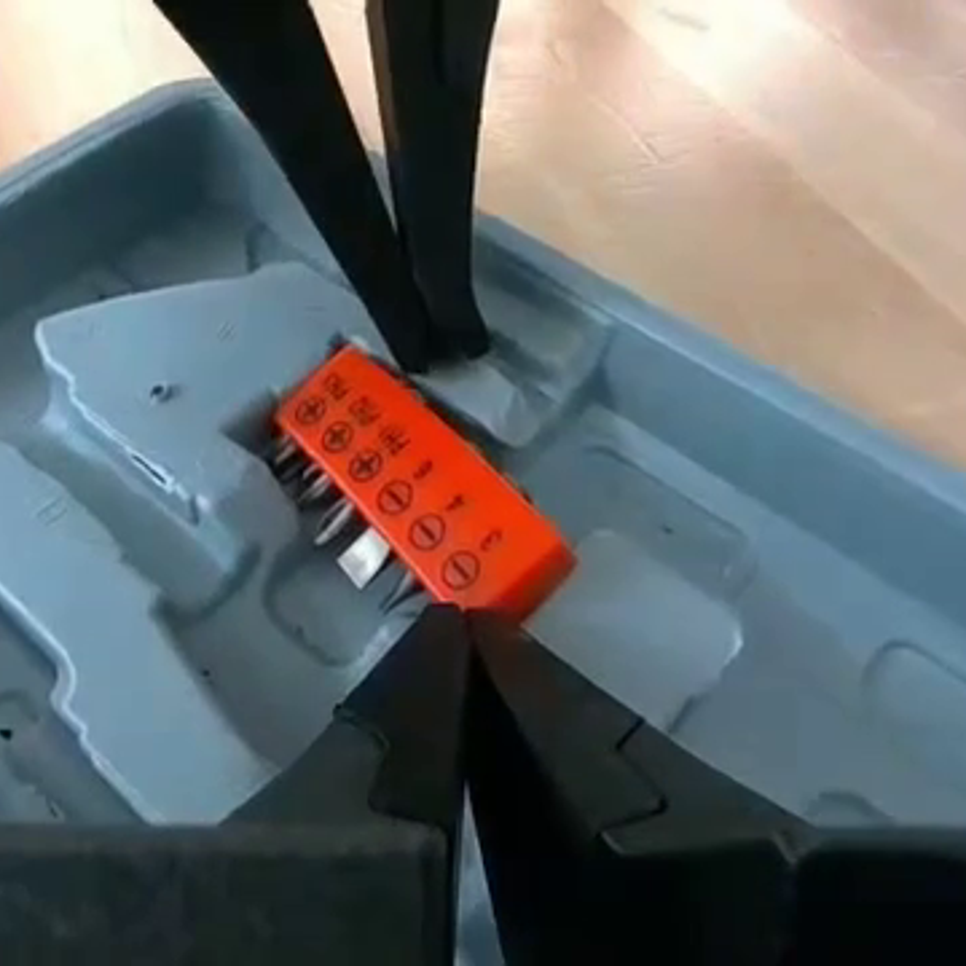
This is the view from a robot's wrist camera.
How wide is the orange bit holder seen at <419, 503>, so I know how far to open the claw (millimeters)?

18 mm.

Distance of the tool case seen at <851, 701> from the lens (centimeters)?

12.1 cm.

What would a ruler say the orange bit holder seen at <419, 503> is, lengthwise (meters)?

0.048 m.

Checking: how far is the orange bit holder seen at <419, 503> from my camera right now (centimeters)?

12.0 cm.

